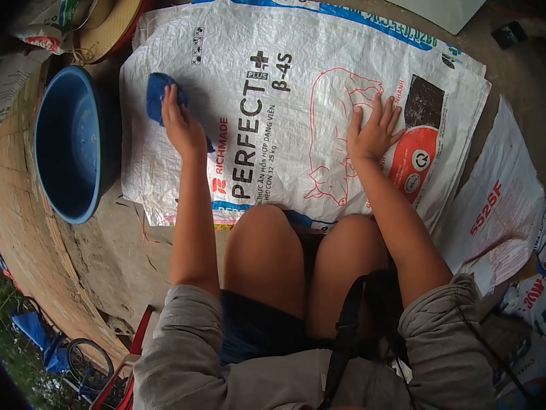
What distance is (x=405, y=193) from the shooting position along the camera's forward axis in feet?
1.362

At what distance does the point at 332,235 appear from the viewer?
0.425 meters

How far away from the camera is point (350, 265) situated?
375mm

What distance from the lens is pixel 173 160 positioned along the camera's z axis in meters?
0.432

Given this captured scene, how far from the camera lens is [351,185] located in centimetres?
42.7

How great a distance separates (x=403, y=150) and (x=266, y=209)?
330 millimetres

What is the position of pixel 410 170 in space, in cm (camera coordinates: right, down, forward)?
(30.7, -7.7, 39.3)

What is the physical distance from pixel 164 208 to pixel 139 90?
0.939ft

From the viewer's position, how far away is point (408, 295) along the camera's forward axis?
0.211 m

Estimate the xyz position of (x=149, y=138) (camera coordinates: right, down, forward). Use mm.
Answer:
(-280, -148, 399)

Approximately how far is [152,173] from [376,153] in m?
0.487

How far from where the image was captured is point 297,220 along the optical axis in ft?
1.573

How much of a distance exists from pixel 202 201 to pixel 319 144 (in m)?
0.253

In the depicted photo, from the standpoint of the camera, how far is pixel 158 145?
0.413 meters

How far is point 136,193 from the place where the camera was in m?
0.433

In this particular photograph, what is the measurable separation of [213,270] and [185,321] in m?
0.133

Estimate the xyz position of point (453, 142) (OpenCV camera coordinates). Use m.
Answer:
(0.429, -0.150, 0.346)

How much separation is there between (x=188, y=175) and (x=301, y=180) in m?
0.226
